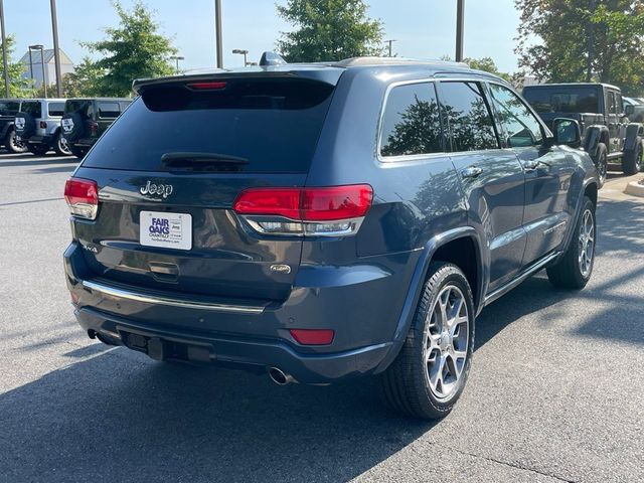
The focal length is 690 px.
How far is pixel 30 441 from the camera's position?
342cm

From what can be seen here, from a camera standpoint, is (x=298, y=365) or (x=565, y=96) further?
(x=565, y=96)

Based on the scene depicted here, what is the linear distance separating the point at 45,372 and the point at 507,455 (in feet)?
9.18

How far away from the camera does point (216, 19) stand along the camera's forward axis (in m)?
17.3

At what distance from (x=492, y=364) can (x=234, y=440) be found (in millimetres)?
1790

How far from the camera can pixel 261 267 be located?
299 cm

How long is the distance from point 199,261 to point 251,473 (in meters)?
0.98

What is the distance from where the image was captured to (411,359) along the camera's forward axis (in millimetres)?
3340

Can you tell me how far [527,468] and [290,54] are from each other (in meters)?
22.9

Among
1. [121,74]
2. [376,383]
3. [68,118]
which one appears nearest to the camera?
[376,383]

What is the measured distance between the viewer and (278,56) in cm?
414

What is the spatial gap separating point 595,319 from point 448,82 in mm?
2351

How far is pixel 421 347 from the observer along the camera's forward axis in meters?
3.38

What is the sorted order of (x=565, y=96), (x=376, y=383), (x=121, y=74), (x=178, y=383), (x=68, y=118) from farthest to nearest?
(x=121, y=74) → (x=68, y=118) → (x=565, y=96) → (x=178, y=383) → (x=376, y=383)

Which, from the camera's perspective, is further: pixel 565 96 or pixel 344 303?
pixel 565 96

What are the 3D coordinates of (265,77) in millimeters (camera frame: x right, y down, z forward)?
(-266, -765, 3240)

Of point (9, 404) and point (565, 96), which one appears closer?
point (9, 404)

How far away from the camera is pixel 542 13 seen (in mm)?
31750

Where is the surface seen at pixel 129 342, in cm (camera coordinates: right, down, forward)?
(-94, 49, 337)

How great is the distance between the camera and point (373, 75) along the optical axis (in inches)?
134

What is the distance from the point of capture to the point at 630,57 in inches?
1105

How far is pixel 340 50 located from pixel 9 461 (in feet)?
74.6

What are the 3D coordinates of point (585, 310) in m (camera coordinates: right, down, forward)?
(2.09, 0.55, 5.52)
